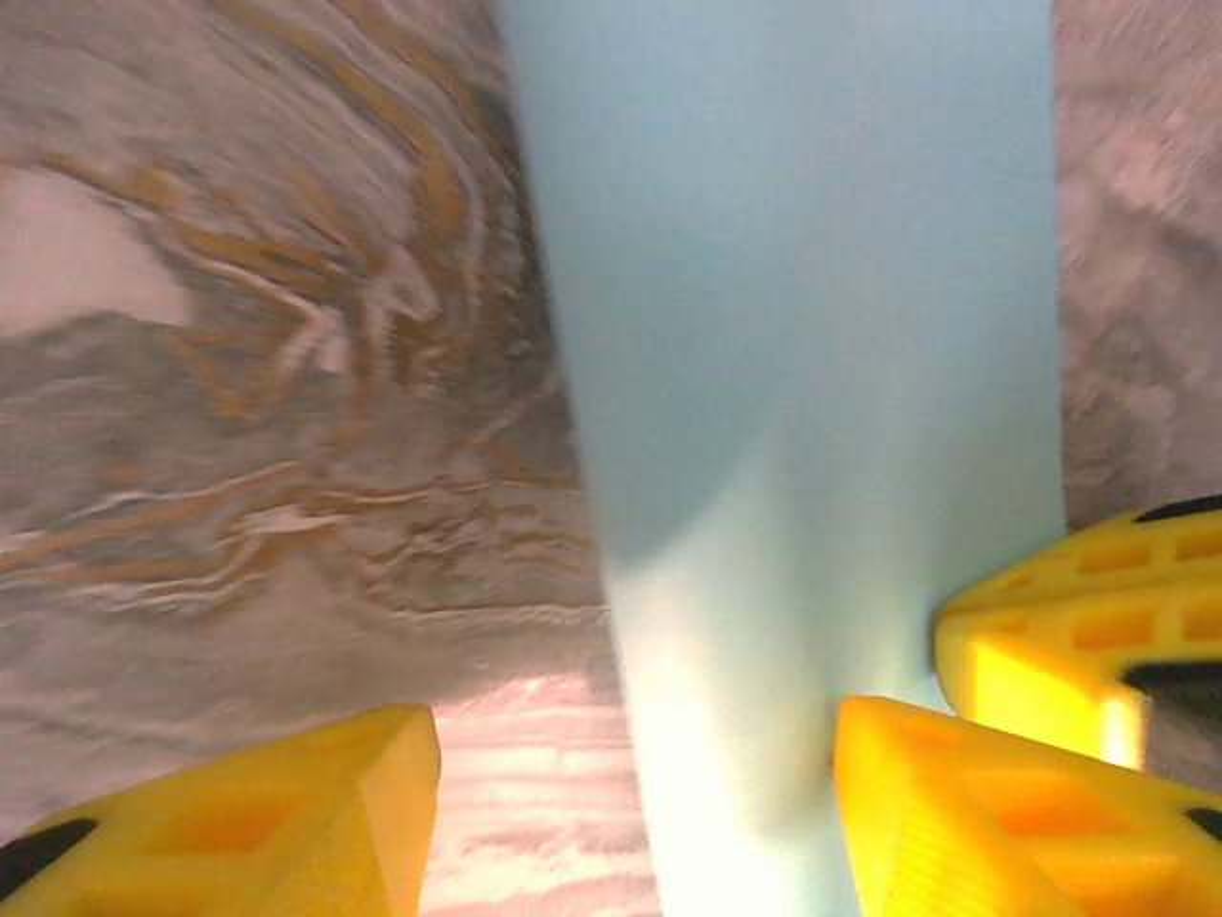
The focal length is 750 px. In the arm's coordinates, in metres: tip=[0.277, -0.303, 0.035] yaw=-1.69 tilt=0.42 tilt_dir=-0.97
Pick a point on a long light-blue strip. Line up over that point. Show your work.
Long light-blue strip: pixel (795, 191)
Spot straight below the gripper: (589, 674)
Offset right in the picture ~ 0.030 m
Offset up in the picture ~ 0.069 m
Picture right, in the arm's axes = (cos(yaw), sin(yaw)) = (cos(-1.69), sin(-1.69)) = (-0.119, -0.993)
Picture up, in the arm's axes = (-sin(yaw), cos(yaw)) = (0.993, -0.119)
Move = offset right * picture right + offset up * picture up = 0.030 * (-0.119, -0.993) + 0.069 * (0.993, -0.119) = (0.065, -0.038) m
Target = tip + move = (0.277, -0.303) + (0.065, -0.038) = (0.342, -0.341) m
Length of the move = sqrt(0.065**2 + (-0.038)**2) = 0.075 m
Lined up before moving (within 0.02 m)? 0.075 >= 0.02, so no
